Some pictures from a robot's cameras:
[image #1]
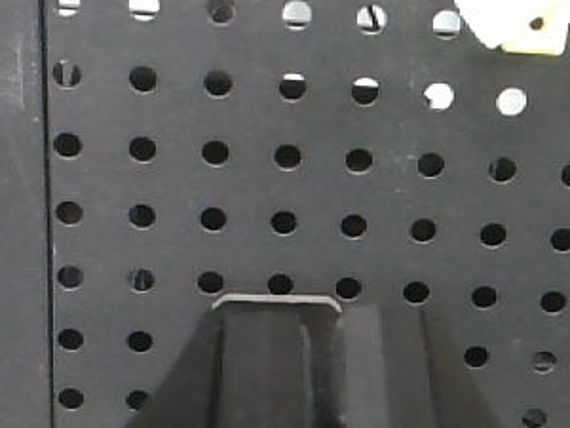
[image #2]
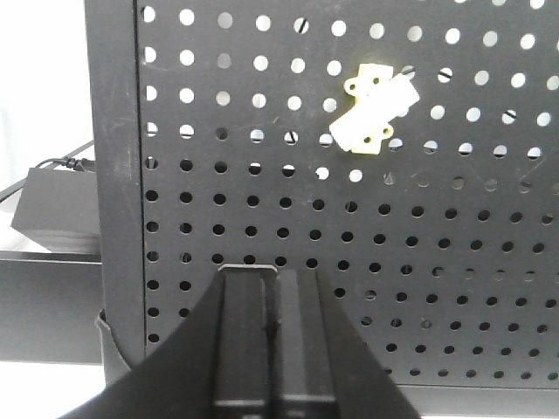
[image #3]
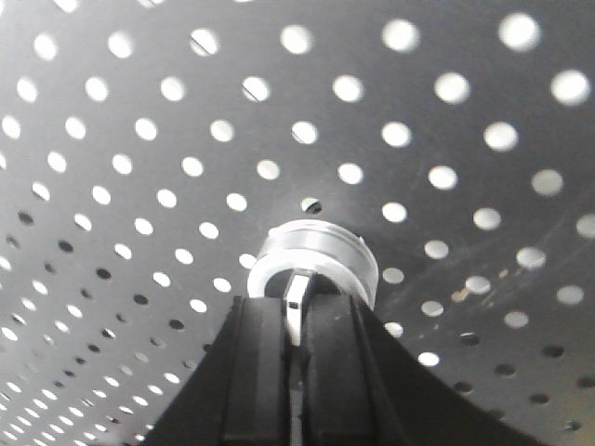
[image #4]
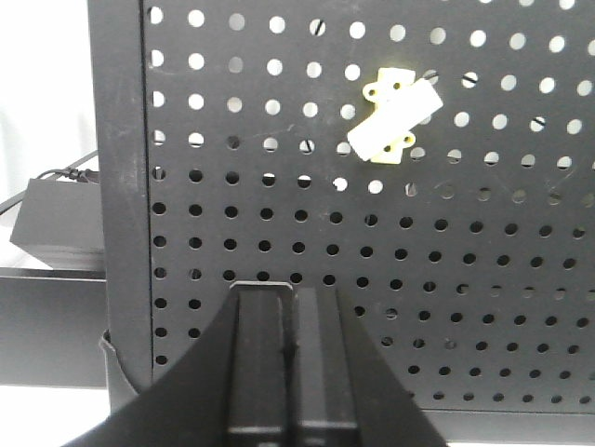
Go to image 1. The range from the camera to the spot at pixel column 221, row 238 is 21 cm.
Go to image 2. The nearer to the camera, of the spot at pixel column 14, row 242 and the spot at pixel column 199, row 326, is the spot at pixel column 199, row 326.
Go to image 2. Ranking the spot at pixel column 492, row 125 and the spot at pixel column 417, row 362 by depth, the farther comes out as the spot at pixel column 417, row 362.
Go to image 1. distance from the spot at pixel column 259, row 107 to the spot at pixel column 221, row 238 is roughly 3 cm
